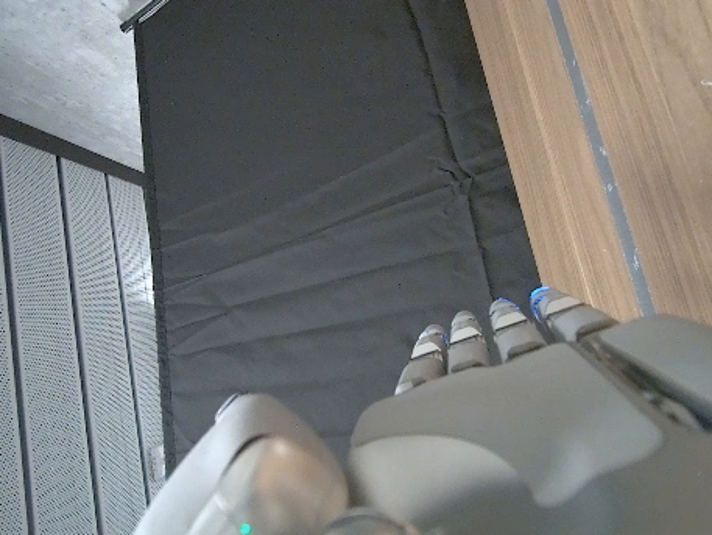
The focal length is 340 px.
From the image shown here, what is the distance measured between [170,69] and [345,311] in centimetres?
76.8

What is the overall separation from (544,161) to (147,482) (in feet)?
6.084

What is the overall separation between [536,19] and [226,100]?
757 mm

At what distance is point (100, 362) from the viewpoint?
4.774ft

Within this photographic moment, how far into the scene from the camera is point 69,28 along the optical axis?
3.560 ft

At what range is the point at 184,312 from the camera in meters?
0.838

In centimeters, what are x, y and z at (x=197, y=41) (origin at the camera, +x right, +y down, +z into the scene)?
(-40.1, -52.8, 92.8)

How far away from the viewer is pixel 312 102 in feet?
2.506

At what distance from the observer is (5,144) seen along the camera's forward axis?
1.312 m

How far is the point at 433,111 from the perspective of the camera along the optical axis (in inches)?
25.16

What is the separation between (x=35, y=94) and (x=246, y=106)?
3.211 feet

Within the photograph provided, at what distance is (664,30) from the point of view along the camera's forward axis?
15.4 cm

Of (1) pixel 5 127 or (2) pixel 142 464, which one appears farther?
(2) pixel 142 464

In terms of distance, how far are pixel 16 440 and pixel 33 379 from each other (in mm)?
177

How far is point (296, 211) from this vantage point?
2.475ft

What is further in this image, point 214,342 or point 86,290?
point 86,290

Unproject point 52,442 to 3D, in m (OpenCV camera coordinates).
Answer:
(-1.053, 0.562, 1.250)

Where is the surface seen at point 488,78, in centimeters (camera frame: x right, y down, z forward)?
(19.4, -25.0, 49.9)

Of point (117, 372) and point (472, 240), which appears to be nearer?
point (472, 240)

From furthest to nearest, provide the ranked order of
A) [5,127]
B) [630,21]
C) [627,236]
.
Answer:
[5,127] → [627,236] → [630,21]

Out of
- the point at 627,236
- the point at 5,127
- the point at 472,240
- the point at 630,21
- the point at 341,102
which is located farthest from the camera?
the point at 5,127

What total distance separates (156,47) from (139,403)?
1.301 m

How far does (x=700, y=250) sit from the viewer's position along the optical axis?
161 mm
